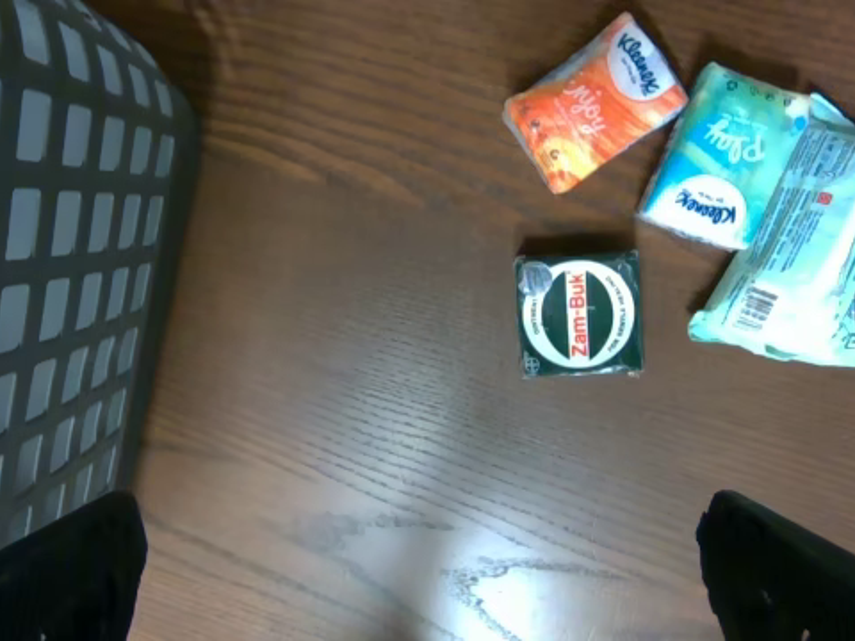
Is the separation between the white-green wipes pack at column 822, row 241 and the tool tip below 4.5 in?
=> no
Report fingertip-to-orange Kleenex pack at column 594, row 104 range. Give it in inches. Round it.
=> ~9 in
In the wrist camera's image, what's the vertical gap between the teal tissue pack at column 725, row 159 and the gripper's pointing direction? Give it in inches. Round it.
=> up: 1 in
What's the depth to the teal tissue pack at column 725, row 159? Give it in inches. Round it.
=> ~11 in
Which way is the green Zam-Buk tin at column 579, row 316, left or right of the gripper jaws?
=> right
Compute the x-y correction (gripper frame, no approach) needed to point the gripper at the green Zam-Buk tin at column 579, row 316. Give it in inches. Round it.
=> right: 3 in / down: 2 in
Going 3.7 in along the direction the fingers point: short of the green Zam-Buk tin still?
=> yes
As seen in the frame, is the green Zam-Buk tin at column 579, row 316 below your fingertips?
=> no
